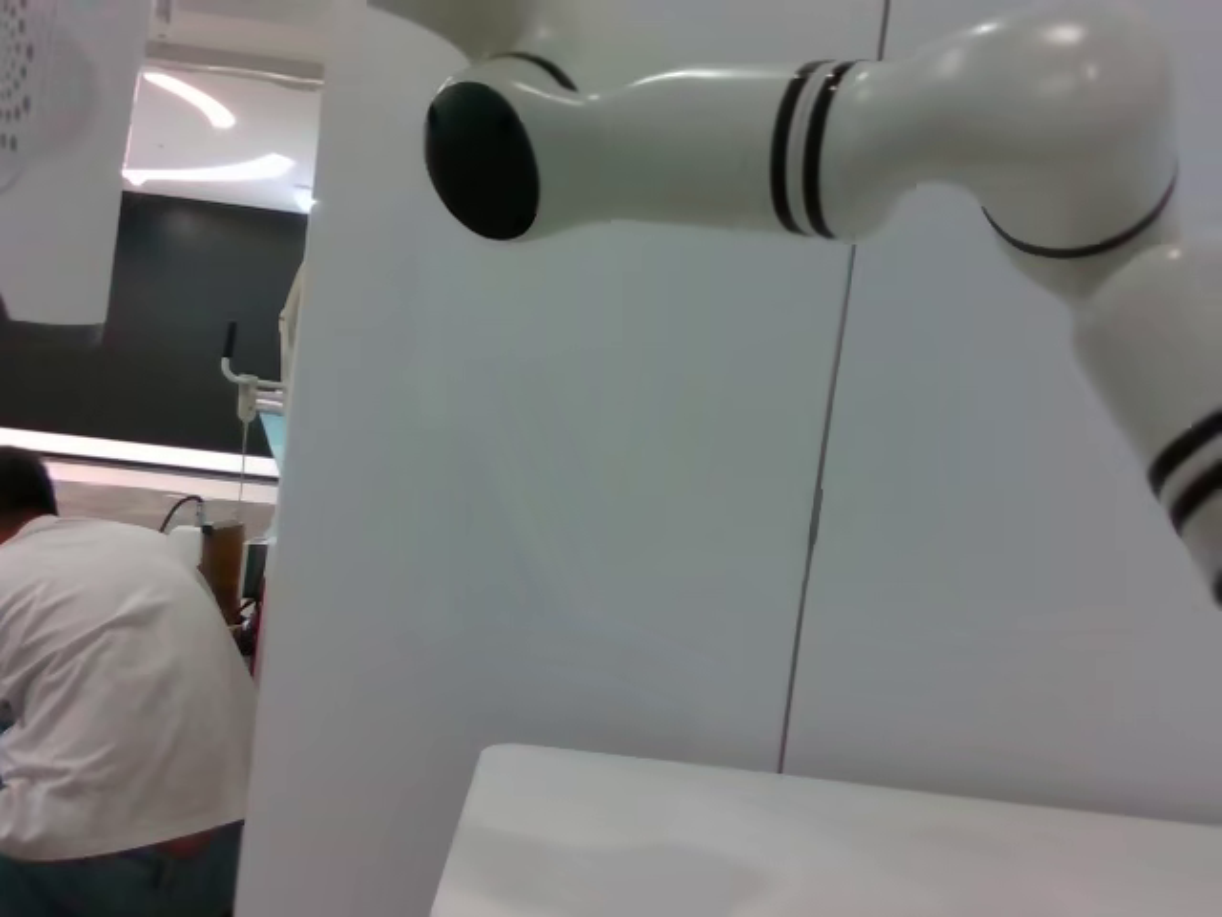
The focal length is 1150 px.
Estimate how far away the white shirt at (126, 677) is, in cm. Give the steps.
Actual size ≈ 46.7 cm
Opposite edges: (126, 526), (126, 849)
Size in pixels = 849 − 526 = 323 px
Distance = focal length × actual size / size in pixels = 1150 × 46.7 / 323 = 166.3 cm
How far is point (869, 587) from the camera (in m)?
0.807
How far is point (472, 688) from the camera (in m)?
0.809
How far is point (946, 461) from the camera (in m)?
0.802
